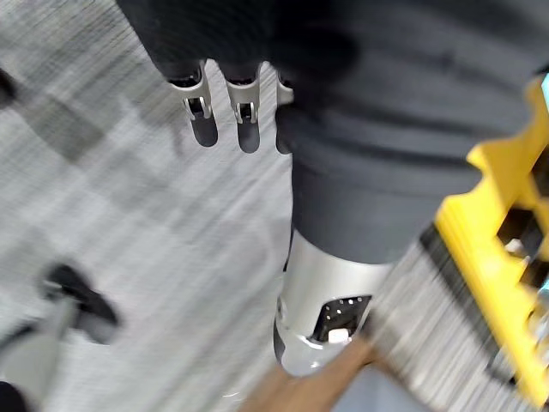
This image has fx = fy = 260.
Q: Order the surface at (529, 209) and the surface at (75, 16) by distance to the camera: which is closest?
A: The surface at (75, 16).
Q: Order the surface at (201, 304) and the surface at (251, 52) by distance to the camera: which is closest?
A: The surface at (251, 52).
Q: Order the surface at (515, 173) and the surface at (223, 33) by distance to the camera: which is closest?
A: The surface at (223, 33).
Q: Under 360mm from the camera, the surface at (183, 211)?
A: No.
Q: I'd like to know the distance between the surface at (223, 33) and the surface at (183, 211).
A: 501mm.
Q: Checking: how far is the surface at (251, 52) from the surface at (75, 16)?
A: 554mm.
